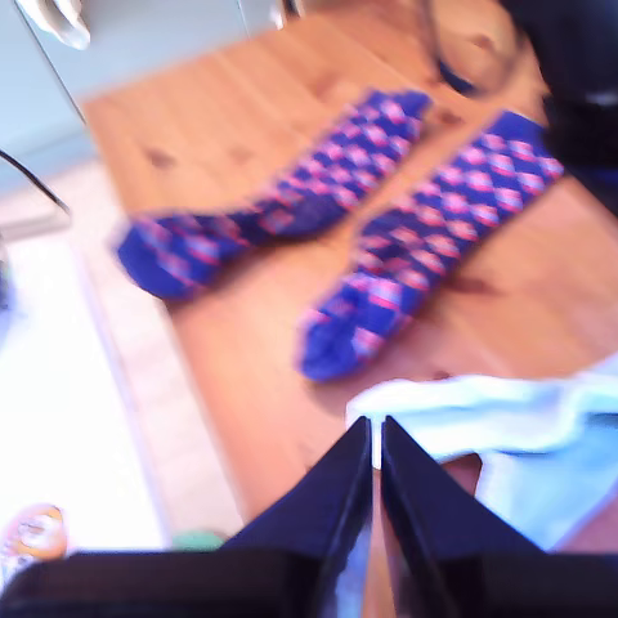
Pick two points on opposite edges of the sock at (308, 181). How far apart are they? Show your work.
Real size ≈ 28.7 cm
Edges: (132, 277), (420, 122)
Size in the image = √((420 − 132)² + (277 − 122)²) = 327 px
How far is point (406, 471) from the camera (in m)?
0.10
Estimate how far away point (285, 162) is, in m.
0.56
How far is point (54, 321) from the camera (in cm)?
42.8
